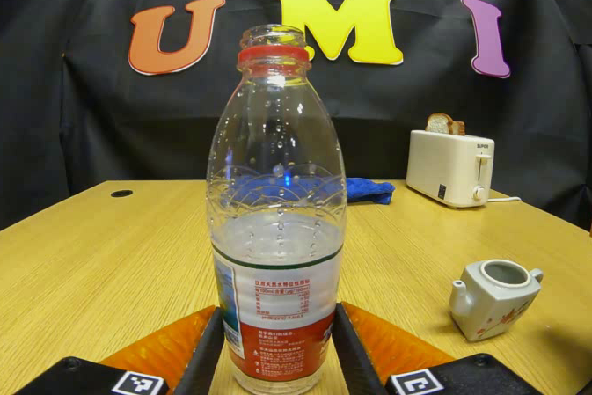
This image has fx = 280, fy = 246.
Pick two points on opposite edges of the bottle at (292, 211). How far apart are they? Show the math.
Actual size ≈ 5.4 cm
Opposite edges: (207, 211), (345, 211)
Apparent size = 345 - 207 = 138 px
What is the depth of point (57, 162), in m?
0.635
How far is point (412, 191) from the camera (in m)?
0.589
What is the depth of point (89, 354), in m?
0.139
